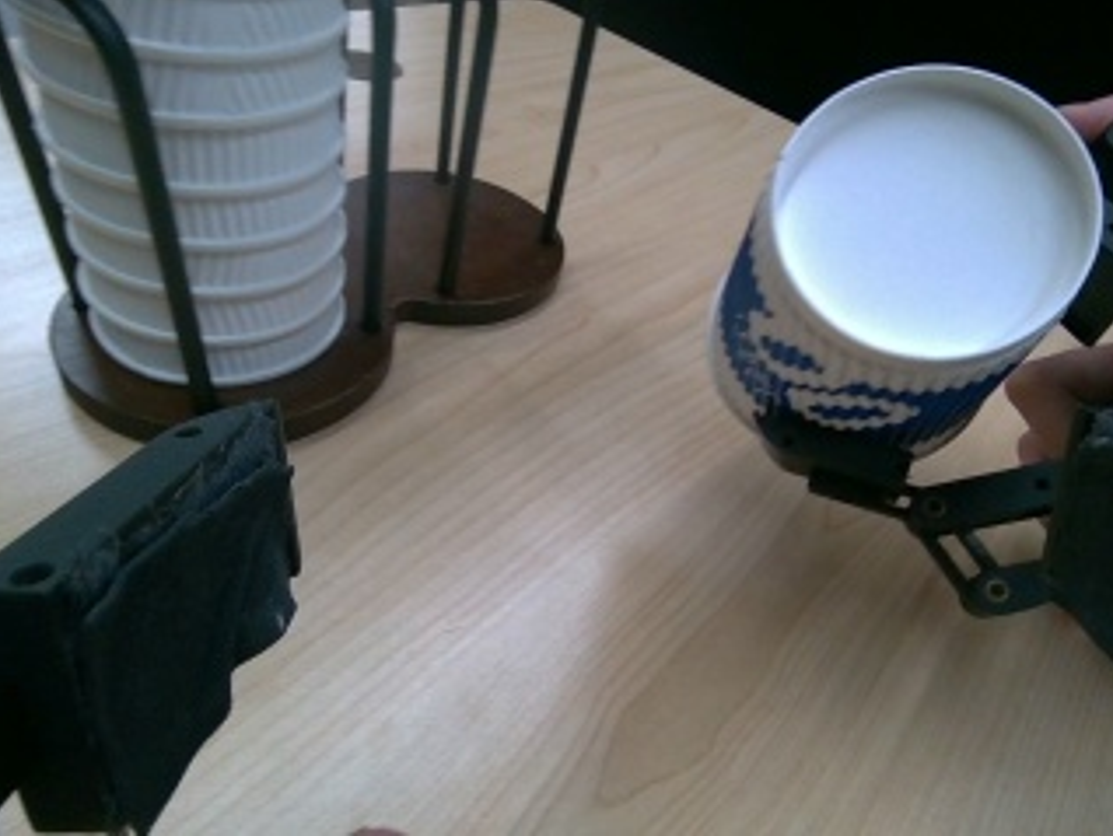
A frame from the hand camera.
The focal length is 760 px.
[INFO] true width of the cup seen at 908,271 (millimetres): 59
[INFO] camera depth of the cup seen at 908,271 (millimetres): 147
